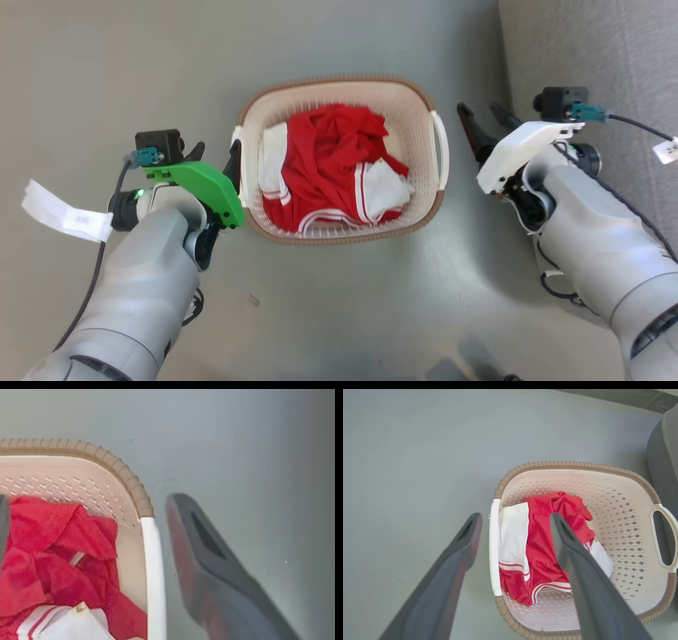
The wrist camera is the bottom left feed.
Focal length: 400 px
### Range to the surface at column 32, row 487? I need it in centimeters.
32.8 cm

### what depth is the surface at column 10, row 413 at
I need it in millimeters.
425 mm

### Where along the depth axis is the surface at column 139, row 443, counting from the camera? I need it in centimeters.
39.4 cm

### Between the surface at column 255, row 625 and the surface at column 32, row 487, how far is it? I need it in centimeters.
28.8 cm

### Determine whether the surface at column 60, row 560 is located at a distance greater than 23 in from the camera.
no

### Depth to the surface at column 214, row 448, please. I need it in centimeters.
38.4 cm

